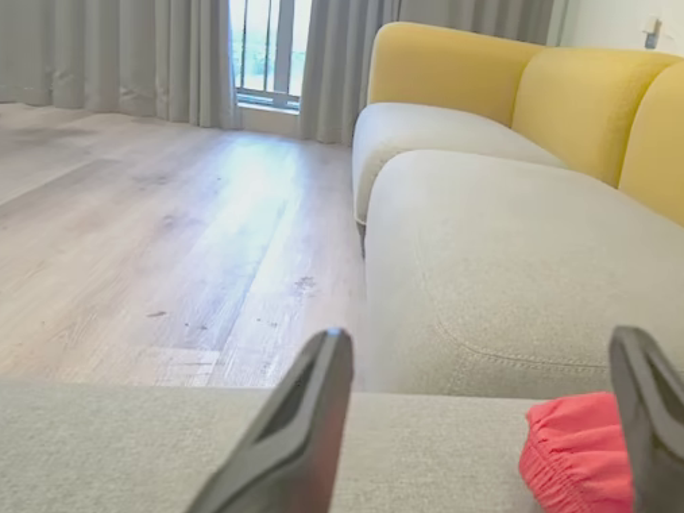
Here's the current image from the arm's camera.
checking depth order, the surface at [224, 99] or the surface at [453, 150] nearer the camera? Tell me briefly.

The surface at [453, 150], it seems.

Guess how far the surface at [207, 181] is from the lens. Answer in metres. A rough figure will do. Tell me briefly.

2.5 m, roughly.

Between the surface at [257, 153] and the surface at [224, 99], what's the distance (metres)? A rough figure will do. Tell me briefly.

0.6 m

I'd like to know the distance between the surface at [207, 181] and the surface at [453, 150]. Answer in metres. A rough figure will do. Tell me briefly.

My estimate is 1.1 m.

